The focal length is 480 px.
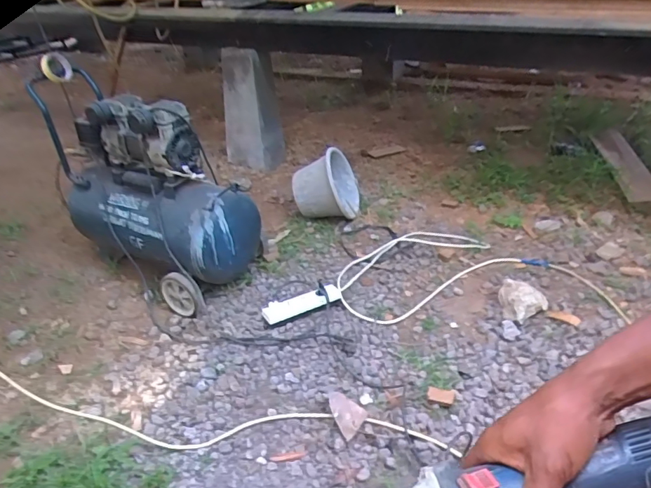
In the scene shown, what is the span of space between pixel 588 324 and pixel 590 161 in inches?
39.28

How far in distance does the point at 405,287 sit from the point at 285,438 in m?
0.667

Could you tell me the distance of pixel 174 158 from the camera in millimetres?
1319

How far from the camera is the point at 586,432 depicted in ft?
1.194

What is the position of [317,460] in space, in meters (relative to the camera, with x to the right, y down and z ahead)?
(-0.017, 0.464, 1.029)

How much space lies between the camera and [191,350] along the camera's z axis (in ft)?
4.313

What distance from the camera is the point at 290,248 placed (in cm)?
172.2

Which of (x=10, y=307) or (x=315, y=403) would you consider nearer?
(x=315, y=403)

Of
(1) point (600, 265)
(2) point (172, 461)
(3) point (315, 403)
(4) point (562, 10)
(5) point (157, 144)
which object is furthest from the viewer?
(1) point (600, 265)

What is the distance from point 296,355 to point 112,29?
158.4 centimetres

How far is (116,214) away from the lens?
4.709 feet

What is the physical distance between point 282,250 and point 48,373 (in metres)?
0.799

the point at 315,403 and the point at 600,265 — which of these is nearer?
the point at 315,403

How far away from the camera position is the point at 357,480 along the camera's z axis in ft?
3.212

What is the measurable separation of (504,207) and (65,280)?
5.323 ft

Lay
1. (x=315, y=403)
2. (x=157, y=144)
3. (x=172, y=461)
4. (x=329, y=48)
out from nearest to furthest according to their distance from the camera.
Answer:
(x=172, y=461) → (x=315, y=403) → (x=157, y=144) → (x=329, y=48)

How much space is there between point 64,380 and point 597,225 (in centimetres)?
182.2

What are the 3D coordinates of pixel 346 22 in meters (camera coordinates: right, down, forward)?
(0.073, -0.760, 1.649)

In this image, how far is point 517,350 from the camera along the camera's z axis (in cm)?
130.0

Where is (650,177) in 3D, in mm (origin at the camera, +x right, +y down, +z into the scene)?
(1315, -268, 1942)

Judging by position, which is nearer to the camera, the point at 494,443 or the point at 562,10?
the point at 494,443

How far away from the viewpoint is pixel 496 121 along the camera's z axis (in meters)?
2.718

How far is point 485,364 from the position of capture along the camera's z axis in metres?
1.270
